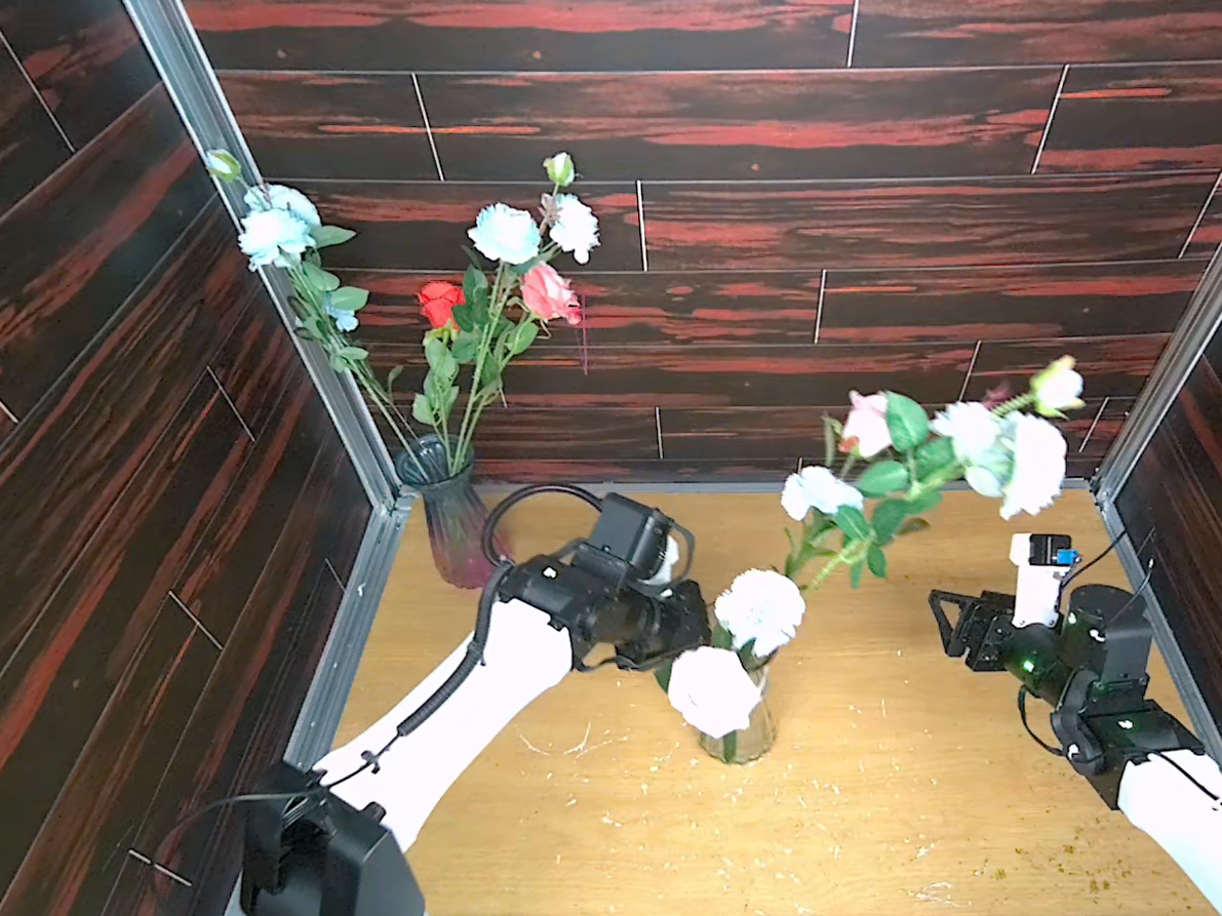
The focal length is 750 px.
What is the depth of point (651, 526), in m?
0.645
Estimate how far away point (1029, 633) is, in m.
0.719
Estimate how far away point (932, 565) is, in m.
1.129
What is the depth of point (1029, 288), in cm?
97.3
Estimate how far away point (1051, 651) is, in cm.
69.6
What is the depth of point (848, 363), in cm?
105.9
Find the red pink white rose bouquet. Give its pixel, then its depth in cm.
(514, 284), 85.9 cm
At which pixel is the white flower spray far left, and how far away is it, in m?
(279, 226), 0.807 m
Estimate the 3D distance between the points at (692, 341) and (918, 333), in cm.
31.0
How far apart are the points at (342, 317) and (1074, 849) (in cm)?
107.3
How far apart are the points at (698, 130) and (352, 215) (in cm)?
42.7
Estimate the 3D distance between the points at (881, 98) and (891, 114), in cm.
2.2
